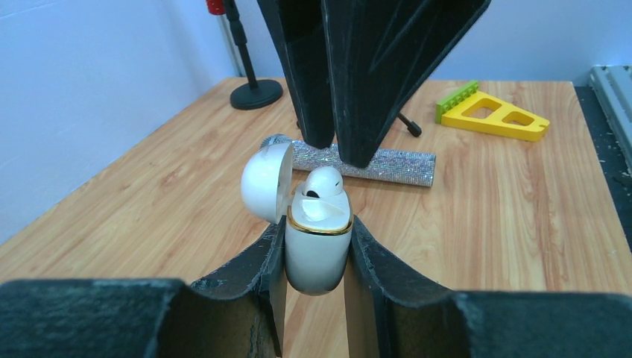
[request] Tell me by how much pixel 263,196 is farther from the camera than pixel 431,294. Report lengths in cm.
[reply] Approximately 3.2 cm.
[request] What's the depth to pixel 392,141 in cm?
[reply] It's about 47.2 cm away.
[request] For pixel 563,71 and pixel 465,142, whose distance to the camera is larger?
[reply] Looks like pixel 563,71.
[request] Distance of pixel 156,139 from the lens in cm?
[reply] Estimated at 59.8 cm.
